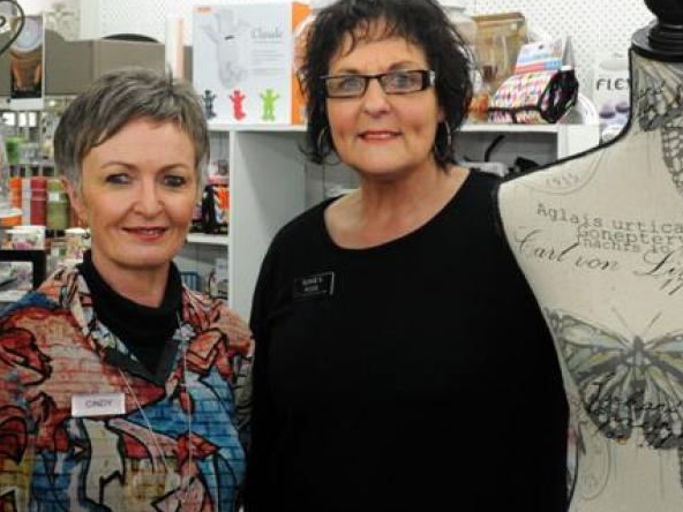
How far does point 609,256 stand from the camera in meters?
1.47

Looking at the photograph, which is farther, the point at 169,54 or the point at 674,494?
the point at 169,54

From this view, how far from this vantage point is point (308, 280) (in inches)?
76.5

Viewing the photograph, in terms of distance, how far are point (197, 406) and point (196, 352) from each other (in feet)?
0.29

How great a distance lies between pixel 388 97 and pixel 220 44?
2.60 metres

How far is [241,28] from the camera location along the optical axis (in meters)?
4.33

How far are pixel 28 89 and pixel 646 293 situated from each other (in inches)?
152

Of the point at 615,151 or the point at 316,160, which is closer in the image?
the point at 615,151

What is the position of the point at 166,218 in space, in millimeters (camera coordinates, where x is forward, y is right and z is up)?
(1617, -251, 54)

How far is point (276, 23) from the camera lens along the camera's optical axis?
426 cm

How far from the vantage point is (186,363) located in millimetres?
1660

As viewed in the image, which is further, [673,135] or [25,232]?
[25,232]

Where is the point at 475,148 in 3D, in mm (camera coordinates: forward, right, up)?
(4325, 516, 414)

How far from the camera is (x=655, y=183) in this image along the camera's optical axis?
1.47 metres

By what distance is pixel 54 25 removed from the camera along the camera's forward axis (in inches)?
219

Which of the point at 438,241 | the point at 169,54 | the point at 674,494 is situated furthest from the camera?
the point at 169,54

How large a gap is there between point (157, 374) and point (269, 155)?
297 cm

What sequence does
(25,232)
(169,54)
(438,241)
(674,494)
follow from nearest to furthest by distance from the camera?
(674,494) → (438,241) → (25,232) → (169,54)

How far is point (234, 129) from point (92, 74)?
691 mm

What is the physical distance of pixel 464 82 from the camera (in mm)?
2041

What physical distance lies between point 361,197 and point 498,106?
1.82m

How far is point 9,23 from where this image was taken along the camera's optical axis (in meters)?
5.19

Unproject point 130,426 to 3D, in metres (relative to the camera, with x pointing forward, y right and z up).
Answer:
(1.57, -0.30, -0.24)
